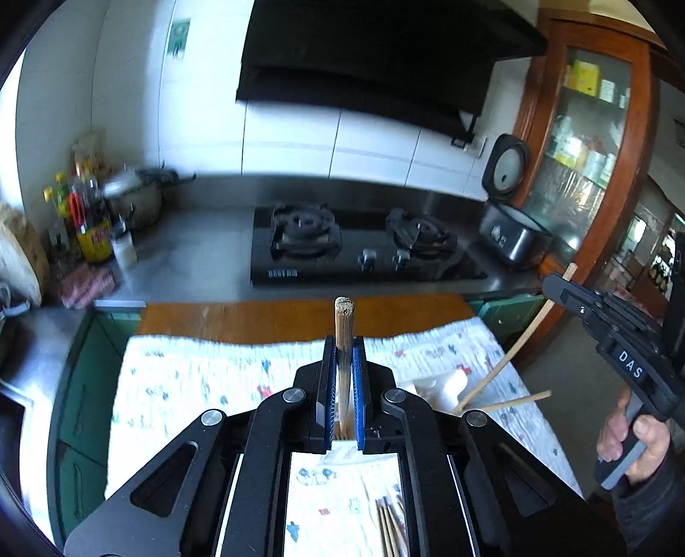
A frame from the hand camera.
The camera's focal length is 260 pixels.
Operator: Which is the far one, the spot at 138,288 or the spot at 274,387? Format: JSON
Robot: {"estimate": "spot at 138,288"}
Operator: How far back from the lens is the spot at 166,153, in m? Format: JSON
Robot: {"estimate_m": 0.71}
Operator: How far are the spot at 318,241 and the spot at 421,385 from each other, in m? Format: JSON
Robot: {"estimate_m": 0.54}
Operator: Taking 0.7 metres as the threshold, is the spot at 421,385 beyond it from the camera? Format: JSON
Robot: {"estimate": false}
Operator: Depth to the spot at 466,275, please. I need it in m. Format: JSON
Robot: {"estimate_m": 0.80}
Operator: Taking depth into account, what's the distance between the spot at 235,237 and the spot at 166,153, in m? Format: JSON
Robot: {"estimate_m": 0.45}
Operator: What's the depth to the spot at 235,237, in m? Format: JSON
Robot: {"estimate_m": 0.72}
